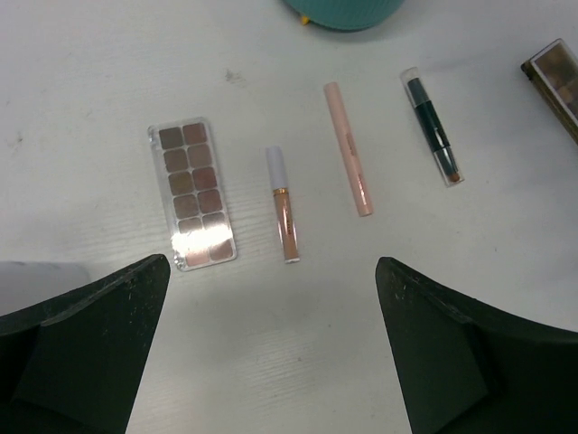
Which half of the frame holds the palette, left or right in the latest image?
Left.
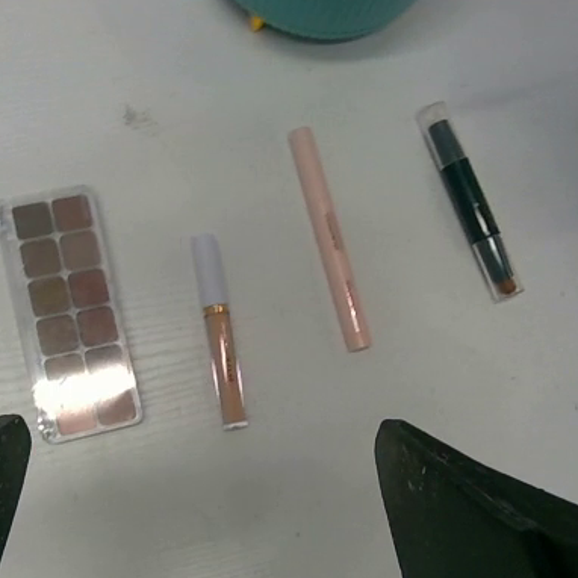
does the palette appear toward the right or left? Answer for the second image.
Left.
